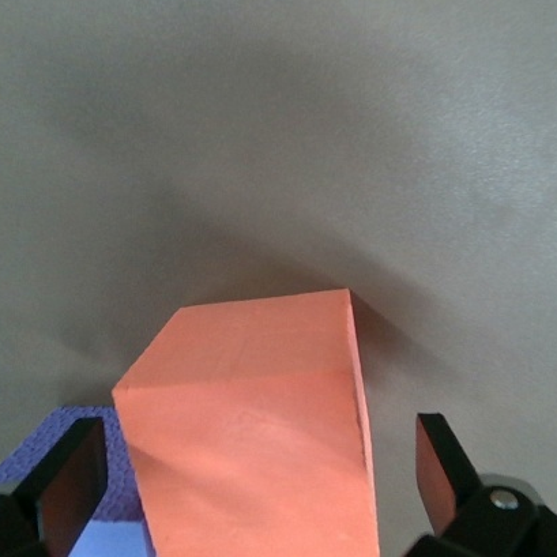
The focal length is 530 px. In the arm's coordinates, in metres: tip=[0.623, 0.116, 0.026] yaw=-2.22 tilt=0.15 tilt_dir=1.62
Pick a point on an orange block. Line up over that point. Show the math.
Orange block: pixel (240, 406)
Going straight down, the gripper lands at: (261, 424)
Gap right in the picture ≈ -0.001 m
Gap up in the picture ≈ 0.021 m
Picture right, in the arm's axes = (cos(yaw), sin(yaw)) = (cos(-2.22), sin(-2.22)) = (-0.605, -0.797)
Picture up, in the arm's axes = (-sin(yaw), cos(yaw)) = (0.797, -0.605)
Move = gap right × picture right + gap up × picture up = -0.001 × (-0.605, -0.797) + 0.021 × (0.797, -0.605) = (0.017, -0.012) m
Goal = tip + move = (0.623, 0.116) + (0.017, -0.012) = (0.640, 0.104) m
Length of the move = √(0.017² + (-0.012)²) = 0.021 m
Lined up already (within 0.02 m)? 0.021 ≥ 0.02, so no
